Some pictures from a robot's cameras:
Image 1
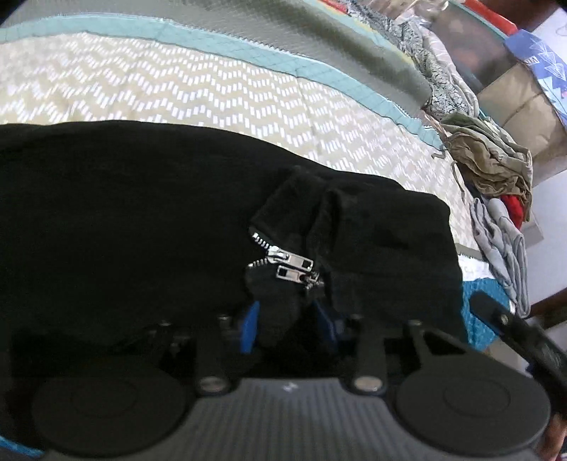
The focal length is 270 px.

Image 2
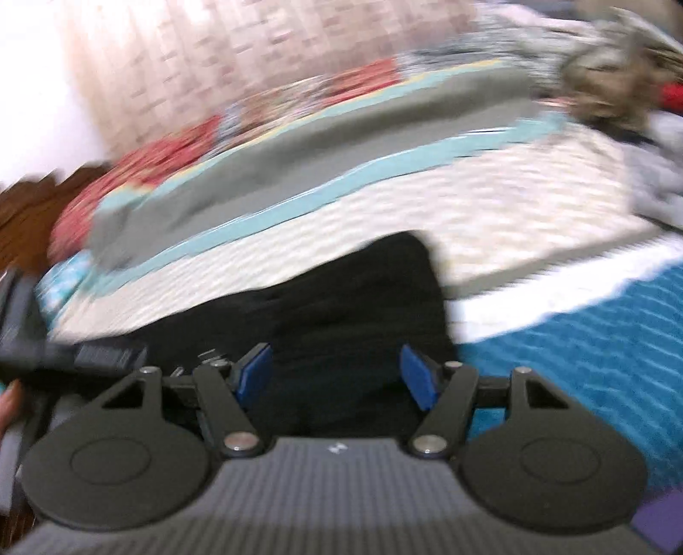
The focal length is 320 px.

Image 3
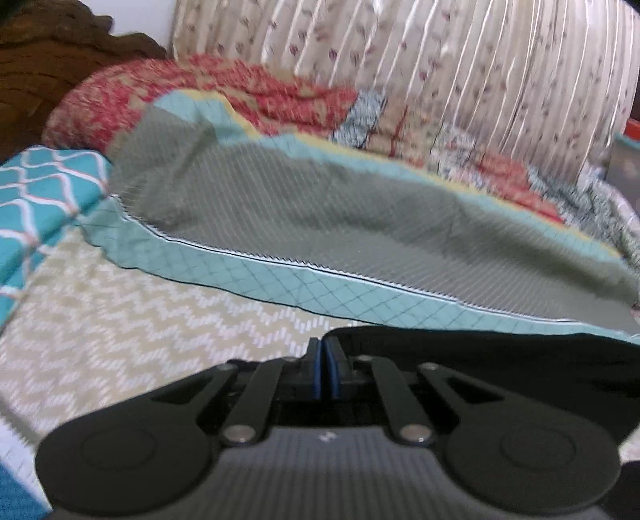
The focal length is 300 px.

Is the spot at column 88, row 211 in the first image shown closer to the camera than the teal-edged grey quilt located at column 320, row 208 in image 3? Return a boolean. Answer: True
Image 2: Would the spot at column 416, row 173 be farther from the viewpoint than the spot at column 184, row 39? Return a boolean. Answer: False
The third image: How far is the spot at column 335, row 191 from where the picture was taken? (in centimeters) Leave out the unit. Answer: 50.0
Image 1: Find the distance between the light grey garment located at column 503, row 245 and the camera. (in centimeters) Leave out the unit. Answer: 37.6
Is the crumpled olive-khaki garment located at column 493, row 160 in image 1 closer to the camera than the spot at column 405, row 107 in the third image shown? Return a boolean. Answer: True
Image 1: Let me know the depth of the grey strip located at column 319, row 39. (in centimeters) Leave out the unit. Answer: 43.6
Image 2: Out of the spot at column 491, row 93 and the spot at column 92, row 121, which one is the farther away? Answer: spot at column 92, row 121
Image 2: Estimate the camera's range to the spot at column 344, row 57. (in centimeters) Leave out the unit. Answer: 109.2
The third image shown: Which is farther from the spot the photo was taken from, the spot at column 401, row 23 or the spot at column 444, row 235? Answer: spot at column 401, row 23
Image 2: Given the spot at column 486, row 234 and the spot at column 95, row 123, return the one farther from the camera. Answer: spot at column 95, row 123
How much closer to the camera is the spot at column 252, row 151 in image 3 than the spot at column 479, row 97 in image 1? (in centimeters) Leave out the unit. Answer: 12.4
